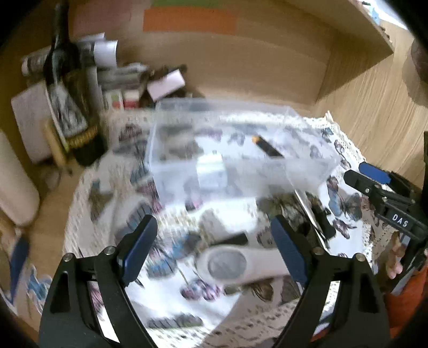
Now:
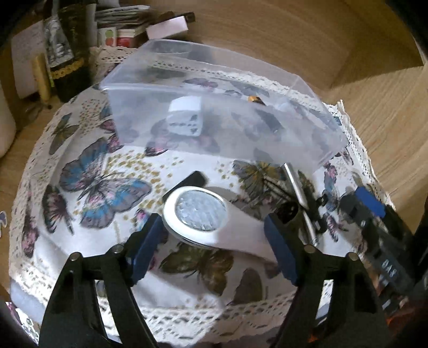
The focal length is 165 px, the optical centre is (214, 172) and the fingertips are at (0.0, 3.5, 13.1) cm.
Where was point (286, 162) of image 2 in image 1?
[295, 188]
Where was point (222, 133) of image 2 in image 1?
[241, 179]
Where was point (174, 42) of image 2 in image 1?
[178, 102]
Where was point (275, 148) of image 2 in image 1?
[284, 179]
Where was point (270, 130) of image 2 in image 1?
[276, 165]
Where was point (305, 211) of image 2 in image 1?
[315, 229]
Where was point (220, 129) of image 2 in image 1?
[238, 176]
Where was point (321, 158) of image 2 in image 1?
[322, 175]
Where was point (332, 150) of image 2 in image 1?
[329, 169]
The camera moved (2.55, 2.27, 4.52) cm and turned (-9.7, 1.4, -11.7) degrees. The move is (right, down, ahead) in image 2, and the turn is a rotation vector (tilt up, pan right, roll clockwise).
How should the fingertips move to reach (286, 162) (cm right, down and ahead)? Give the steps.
Same point in image 1: (295, 188)
Lens distortion: too large to triangulate
Depth ≈ 19.2 cm
Right of the camera ≈ 9.1 cm
Down from the camera ≈ -1.4 cm
From the fingertips = (right, down, depth) − fingertips = (9.1, -1.4, 19.2) − (0.0, 3.5, 13.1) = (9.1, -4.9, 6.1) cm
Between the fingers? no
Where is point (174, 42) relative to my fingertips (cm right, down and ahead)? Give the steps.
Same point in image 1: (178, 102)
Lens distortion: too large to triangulate
Depth ≈ 18.0 cm
Right of the camera ≈ -5.8 cm
Down from the camera ≈ -19.1 cm
From the fingertips = (right, down, depth) − fingertips = (-5.8, -19.1, 18.0) − (0.0, 3.5, 13.1) = (-5.8, -22.6, 4.9) cm
Between the fingers? no
